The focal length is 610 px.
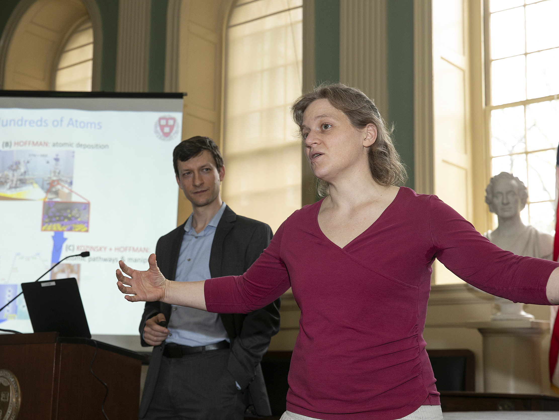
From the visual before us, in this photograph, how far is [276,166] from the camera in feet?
17.6

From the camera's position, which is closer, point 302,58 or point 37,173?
point 37,173

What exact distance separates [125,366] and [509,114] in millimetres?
3369

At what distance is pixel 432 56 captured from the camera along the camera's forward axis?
4.28 m

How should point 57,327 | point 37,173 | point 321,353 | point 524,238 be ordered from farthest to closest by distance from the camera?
point 37,173, point 524,238, point 57,327, point 321,353

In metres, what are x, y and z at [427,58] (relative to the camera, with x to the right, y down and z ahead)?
(1.05, -1.07, 4.29)

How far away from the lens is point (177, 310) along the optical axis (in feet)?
7.94

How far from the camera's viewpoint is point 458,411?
3106 millimetres

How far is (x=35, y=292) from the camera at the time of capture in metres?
2.39

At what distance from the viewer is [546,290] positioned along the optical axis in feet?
3.62

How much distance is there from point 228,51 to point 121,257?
2.69 metres

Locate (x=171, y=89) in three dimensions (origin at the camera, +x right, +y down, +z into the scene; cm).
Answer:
(-97, -108, 551)

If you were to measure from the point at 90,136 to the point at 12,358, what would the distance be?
226 cm

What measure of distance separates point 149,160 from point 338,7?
6.42 ft

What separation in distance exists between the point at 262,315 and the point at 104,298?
1.93m

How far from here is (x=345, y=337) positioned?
1250mm

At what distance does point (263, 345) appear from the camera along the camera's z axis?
2283 mm

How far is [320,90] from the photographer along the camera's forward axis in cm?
154

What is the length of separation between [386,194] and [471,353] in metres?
2.69

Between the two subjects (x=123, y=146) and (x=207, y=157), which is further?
(x=123, y=146)

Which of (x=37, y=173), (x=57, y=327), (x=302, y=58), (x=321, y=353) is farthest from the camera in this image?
(x=302, y=58)

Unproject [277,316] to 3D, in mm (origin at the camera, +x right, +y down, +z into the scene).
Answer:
(-9, 419, 2411)

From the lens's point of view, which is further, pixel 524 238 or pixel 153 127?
pixel 153 127
